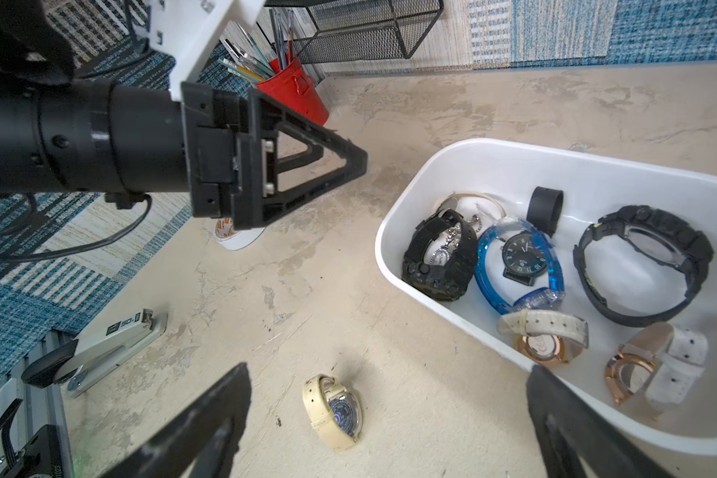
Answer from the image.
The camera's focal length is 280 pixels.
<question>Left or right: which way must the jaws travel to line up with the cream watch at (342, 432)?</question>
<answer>Looks like left.</answer>
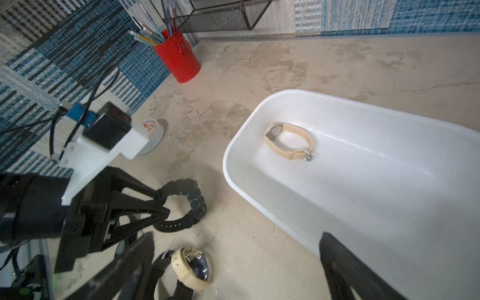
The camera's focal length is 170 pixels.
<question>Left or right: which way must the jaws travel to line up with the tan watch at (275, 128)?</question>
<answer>Looks like right.</answer>
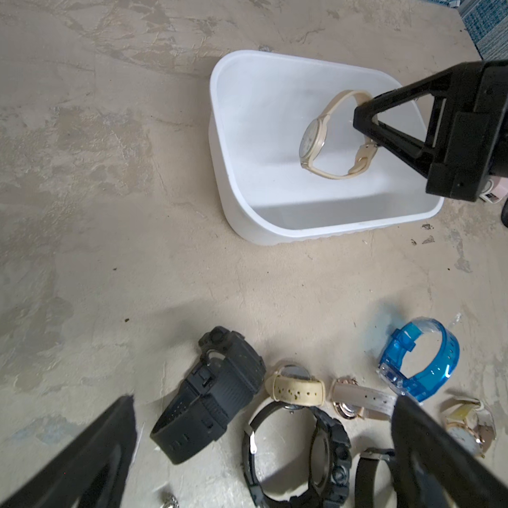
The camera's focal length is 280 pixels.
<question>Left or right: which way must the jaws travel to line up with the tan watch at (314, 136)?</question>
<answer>Looks like right.</answer>
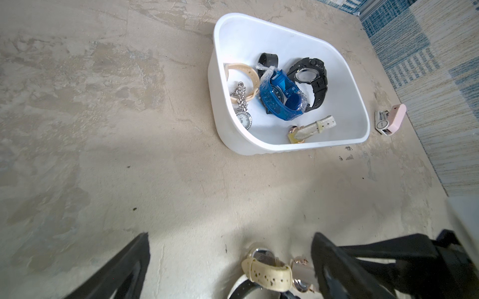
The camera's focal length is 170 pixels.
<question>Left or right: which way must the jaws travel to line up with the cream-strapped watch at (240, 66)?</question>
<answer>Looks like right.</answer>
